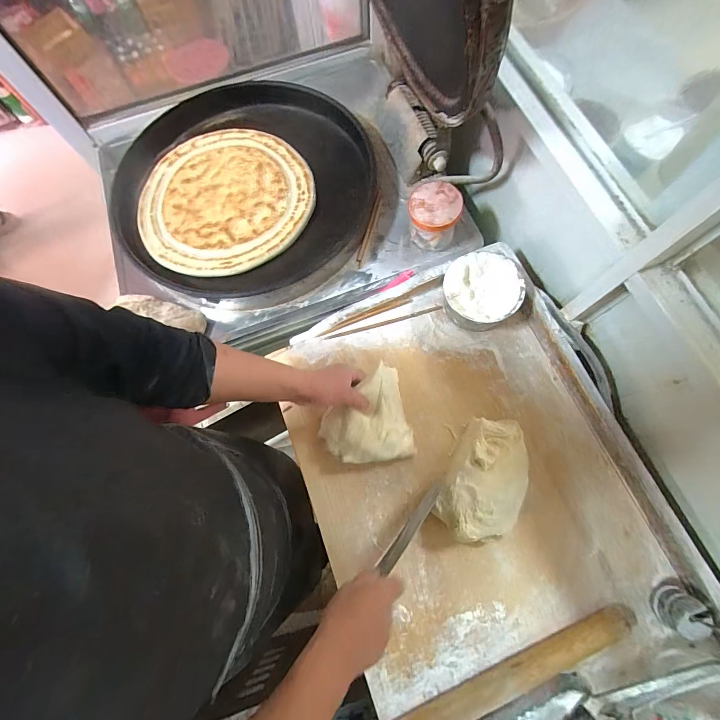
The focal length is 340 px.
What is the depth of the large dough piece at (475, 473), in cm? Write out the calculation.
Edges: (507, 419), (465, 543)
Physical size ≈ 20.2 cm
Apparent size = √((507 - 465)² + (543 - 419)²) = 131 px
Distance = focal length · physical size / apparent size = 340 · 20.2 / 131 = 52.4 cm
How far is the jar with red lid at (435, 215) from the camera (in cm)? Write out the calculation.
Edges: (435, 179), (435, 250)
Physical size ≈ 13.7 cm
Apparent size = 250 - 179 = 71 px
Distance = focal length · physical size / apparent size = 340 · 13.7 / 71 = 65.6 cm
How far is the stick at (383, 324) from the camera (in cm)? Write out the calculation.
Edges: (324, 339), (442, 306)
Physical size ≈ 23.7 cm
Apparent size = √((442 - 324)² + (339 - 306)²) = 123 px
Distance = focal length · physical size / apparent size = 340 · 23.7 / 123 = 65.5 cm
